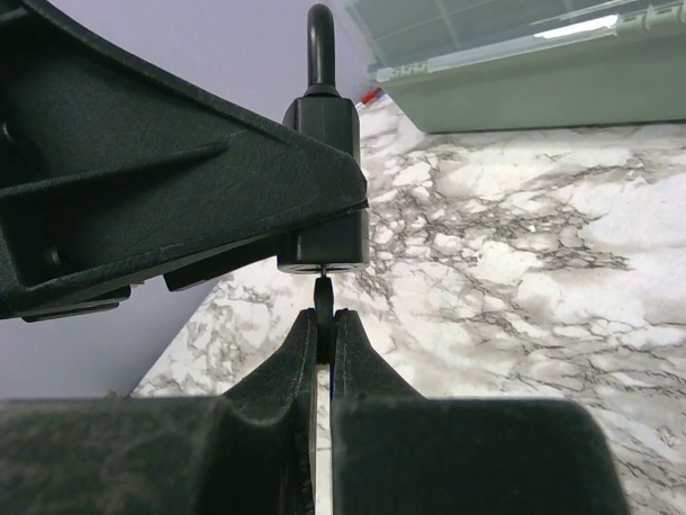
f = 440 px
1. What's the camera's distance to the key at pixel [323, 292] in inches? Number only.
5.3
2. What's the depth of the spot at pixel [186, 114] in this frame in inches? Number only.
4.3
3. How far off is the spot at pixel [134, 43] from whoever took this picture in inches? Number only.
25.2
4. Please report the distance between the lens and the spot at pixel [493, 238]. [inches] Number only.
15.8
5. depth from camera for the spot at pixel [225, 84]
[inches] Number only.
28.5
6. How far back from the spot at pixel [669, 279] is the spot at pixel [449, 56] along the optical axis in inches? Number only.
5.4
